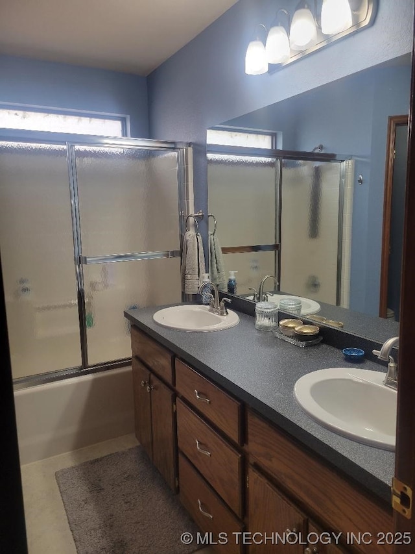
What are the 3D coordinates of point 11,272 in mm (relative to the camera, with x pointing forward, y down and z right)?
(2324, -26, -1110)

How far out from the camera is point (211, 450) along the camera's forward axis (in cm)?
152

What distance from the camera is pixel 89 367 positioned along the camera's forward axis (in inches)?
102

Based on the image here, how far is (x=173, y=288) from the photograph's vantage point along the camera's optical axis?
2775 millimetres

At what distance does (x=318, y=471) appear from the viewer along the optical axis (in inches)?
39.8

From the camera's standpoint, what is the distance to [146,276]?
2707 millimetres

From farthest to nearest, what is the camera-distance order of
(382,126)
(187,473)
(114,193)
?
(114,193) → (187,473) → (382,126)

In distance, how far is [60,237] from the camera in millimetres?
2408

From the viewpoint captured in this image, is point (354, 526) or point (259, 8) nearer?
point (354, 526)

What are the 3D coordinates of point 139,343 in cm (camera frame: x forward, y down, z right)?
(218, 35, -36)

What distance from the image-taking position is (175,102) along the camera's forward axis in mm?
2758

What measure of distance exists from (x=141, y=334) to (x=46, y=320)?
2.26 ft

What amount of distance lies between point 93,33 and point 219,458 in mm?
2345

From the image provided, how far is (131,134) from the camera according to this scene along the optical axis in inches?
124

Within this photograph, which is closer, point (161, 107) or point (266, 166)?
point (266, 166)

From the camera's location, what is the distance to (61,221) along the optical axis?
2.40 metres

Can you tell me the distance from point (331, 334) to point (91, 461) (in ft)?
5.23

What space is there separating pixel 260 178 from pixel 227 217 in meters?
0.34

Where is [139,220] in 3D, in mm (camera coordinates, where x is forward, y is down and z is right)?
(2641, -363, -440)

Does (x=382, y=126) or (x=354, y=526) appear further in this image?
(x=382, y=126)

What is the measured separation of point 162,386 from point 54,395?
880mm

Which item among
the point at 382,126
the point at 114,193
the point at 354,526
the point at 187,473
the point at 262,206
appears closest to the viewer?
the point at 354,526

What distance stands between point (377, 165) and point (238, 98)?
990 mm
